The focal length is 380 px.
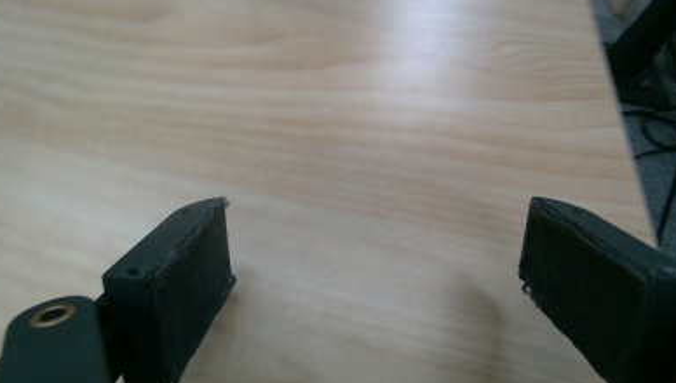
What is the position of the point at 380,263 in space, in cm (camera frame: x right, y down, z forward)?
(1.3, 2.2, 11.4)

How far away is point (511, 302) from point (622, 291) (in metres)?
0.050

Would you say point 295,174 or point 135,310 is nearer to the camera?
point 135,310

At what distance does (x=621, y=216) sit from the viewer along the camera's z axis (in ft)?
0.418

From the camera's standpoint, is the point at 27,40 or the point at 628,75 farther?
the point at 628,75

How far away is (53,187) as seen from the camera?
12.2 centimetres

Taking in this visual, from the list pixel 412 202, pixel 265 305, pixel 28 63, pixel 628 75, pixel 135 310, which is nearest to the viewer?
pixel 135 310

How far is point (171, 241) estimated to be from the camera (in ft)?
0.228

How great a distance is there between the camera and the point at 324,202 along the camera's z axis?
4.90 inches

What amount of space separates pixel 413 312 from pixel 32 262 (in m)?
0.110

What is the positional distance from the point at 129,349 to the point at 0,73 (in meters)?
0.144

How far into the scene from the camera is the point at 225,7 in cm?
17.8

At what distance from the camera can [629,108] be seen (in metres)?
1.204

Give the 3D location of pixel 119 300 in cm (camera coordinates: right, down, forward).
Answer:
(-3.5, 1.7, 6.1)

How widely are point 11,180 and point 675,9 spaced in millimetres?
1555

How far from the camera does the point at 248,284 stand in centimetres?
10.9

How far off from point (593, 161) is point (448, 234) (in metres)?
0.070

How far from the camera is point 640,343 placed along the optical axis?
6.1cm

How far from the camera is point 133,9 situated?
0.567 feet

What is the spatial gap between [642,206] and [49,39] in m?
0.240

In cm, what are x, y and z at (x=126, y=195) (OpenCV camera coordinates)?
(-6.8, 0.1, 12.2)

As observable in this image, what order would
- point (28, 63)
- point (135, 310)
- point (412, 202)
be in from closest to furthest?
1. point (135, 310)
2. point (412, 202)
3. point (28, 63)

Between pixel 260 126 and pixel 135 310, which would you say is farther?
pixel 260 126
